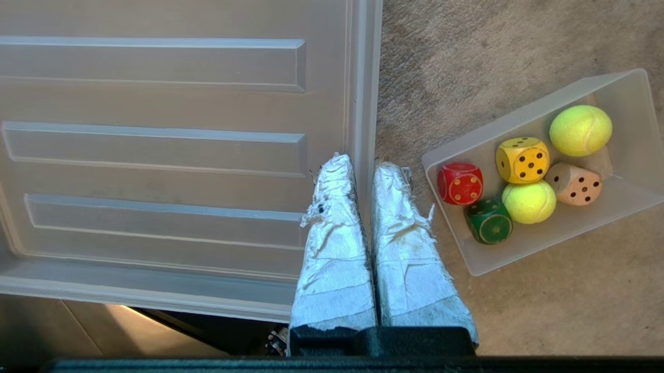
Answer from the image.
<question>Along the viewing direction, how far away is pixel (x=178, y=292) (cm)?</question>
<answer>27.7</answer>
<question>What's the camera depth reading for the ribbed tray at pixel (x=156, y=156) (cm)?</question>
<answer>26.1</answer>
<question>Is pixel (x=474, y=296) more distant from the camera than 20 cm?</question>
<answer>Yes</answer>
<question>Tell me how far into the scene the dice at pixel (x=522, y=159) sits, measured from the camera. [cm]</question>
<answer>42.0</answer>
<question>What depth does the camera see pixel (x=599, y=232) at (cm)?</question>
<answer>50.6</answer>
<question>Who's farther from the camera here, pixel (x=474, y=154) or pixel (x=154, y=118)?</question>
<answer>pixel (x=474, y=154)</answer>
